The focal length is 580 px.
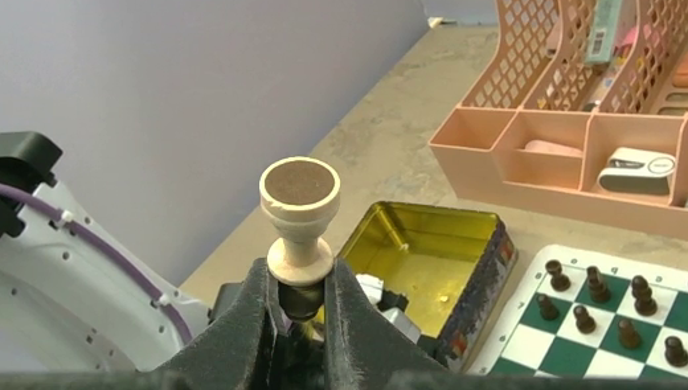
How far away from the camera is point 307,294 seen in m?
0.131

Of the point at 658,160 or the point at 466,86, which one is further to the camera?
the point at 466,86

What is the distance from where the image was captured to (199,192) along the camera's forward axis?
0.875 m

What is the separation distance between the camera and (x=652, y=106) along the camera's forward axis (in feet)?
2.102

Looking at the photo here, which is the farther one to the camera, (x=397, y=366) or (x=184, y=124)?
(x=184, y=124)

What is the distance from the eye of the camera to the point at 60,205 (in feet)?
1.251

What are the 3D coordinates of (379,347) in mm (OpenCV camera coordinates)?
(5, 23, 88)

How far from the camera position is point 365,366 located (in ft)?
0.258

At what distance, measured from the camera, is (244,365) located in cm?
7.9

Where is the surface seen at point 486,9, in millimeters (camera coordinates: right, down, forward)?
(232, -304, 967)

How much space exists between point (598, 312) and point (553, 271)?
0.164 ft

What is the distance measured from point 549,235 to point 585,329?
0.393ft

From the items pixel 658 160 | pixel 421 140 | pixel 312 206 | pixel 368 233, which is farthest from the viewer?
pixel 421 140

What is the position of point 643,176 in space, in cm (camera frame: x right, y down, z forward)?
(26.6, -1.6, 52.5)

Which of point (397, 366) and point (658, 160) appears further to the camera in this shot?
point (658, 160)

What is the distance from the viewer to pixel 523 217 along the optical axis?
62.8cm

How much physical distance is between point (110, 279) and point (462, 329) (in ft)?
1.008

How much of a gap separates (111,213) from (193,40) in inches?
10.80

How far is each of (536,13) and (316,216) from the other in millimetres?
720

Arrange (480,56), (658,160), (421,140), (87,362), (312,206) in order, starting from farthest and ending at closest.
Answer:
(480,56) > (421,140) > (658,160) > (87,362) > (312,206)

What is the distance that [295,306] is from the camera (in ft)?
0.435

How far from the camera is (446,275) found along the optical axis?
2.028 feet

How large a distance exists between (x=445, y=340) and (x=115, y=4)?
59.3cm
